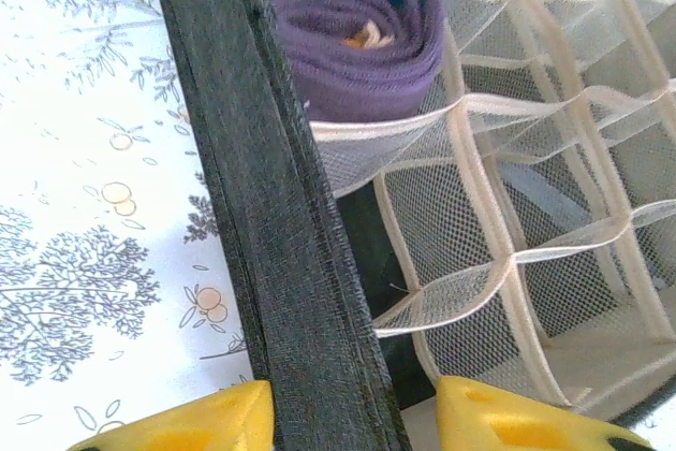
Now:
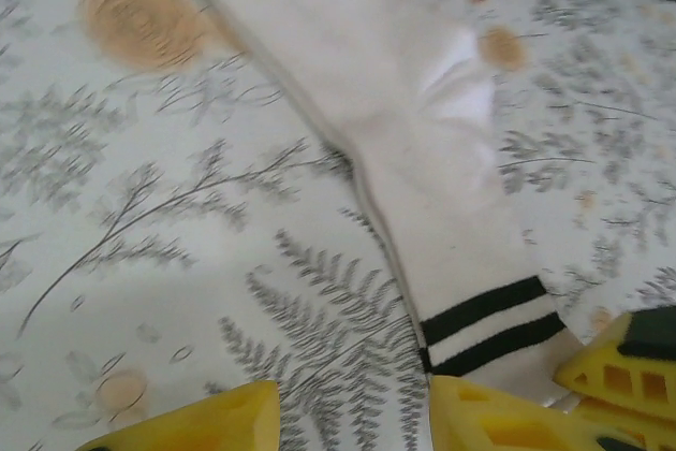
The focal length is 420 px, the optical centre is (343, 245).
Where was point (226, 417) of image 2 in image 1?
on the gripper
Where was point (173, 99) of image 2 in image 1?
out of view
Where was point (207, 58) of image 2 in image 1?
out of view
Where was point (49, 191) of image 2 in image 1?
out of view
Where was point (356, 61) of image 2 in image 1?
out of view
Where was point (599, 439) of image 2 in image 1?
on the gripper
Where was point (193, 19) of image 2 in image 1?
out of view
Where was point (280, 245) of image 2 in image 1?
out of view
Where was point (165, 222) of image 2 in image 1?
out of view
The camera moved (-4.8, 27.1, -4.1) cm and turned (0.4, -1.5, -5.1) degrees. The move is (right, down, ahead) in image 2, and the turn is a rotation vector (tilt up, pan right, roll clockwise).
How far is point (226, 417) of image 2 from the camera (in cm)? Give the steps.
Match in image 1: it moves with the camera, so can't triangulate
Estimated depth ≈ 7.4 cm
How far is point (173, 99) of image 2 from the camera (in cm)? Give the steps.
Match in image 1: out of view, so can't triangulate
Estimated depth ≈ 15.1 cm
